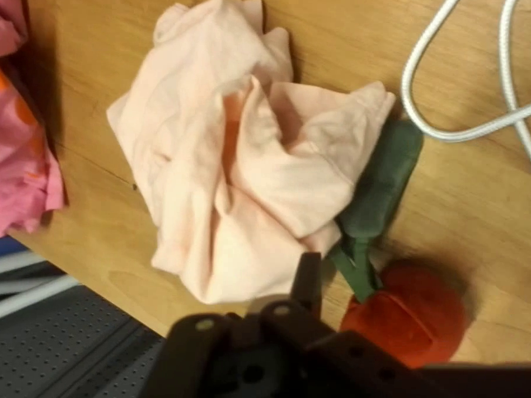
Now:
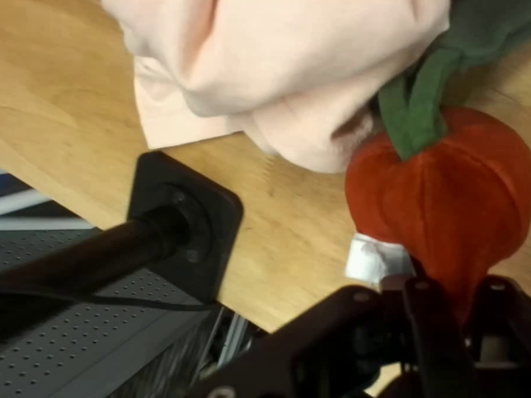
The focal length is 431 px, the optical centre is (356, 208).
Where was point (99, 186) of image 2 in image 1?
hidden
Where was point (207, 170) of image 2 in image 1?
hidden
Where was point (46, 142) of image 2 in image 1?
[154, 298]
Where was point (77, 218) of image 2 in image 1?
hidden
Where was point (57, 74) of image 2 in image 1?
hidden
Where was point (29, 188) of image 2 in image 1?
hidden
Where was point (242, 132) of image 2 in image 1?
hidden
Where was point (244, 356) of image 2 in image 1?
on the gripper
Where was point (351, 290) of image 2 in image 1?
on the gripper
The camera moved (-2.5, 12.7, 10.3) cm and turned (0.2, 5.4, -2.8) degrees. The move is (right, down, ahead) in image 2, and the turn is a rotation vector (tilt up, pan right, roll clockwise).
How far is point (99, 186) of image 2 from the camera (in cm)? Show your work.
Match in image 1: hidden, so can't triangulate
Estimated depth ≈ 30.0 cm
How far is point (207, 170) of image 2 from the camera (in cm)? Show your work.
Match in image 1: hidden, so can't triangulate
Estimated depth ≈ 26.7 cm
